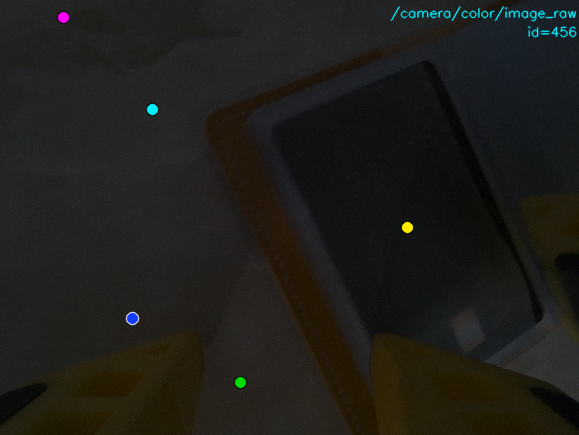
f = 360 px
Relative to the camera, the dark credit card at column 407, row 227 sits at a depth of 9.9cm.
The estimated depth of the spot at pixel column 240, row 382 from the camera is 9.9cm.
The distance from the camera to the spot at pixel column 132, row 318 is 9.5cm.
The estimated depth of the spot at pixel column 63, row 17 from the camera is 9.7cm.
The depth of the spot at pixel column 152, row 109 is 9.9cm.
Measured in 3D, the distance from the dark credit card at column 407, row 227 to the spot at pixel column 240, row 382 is 6.4cm.
